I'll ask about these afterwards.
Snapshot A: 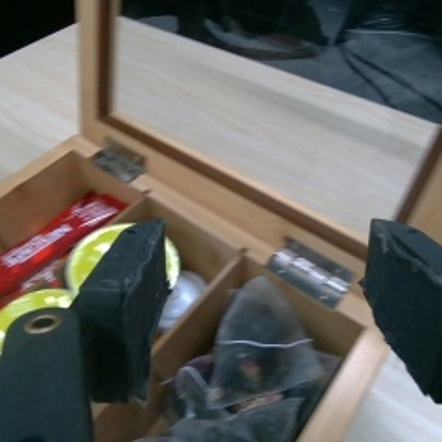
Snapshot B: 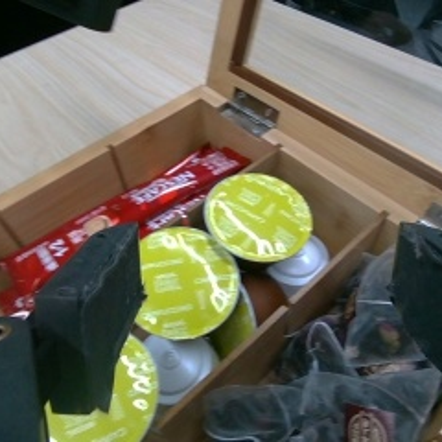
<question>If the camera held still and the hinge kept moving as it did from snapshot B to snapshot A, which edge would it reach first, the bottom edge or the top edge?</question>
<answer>The bottom edge</answer>
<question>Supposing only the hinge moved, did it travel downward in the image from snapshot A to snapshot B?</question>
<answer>No</answer>
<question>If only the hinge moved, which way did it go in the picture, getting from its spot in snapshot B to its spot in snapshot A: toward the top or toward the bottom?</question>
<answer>Toward the bottom</answer>
